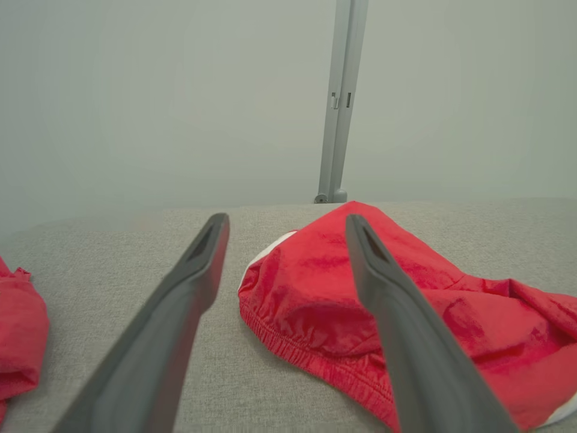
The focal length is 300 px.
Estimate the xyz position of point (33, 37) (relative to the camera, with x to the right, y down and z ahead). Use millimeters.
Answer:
(-495, -348, 521)

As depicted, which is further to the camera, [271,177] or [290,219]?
[271,177]

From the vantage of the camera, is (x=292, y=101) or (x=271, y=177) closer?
(x=292, y=101)

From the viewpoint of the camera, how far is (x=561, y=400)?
20.0 centimetres

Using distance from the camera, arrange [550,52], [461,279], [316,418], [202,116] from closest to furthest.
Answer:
[316,418] < [461,279] < [202,116] < [550,52]

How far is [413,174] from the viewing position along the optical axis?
832 mm

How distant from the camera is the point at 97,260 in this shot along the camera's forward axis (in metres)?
0.328

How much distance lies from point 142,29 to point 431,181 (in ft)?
2.652

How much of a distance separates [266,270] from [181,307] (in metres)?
0.159

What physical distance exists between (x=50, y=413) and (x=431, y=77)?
2.835 feet

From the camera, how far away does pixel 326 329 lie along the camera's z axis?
0.699ft

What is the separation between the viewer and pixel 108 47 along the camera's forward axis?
555 mm

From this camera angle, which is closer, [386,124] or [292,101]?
[292,101]

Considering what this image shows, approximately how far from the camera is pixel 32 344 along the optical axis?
194mm

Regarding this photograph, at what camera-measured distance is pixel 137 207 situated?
2.393 feet

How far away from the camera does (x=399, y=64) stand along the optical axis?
681 mm

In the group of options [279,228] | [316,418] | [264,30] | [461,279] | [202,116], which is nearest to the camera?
[316,418]

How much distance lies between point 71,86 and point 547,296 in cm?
82.2

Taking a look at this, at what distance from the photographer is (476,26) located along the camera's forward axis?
2.178 ft

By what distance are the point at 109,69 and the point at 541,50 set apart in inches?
40.00

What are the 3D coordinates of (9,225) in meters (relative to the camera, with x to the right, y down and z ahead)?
(-0.698, 0.023, 0.691)

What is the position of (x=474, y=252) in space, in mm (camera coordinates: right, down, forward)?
(230, 45, 369)

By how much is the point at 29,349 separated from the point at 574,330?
1.332 feet
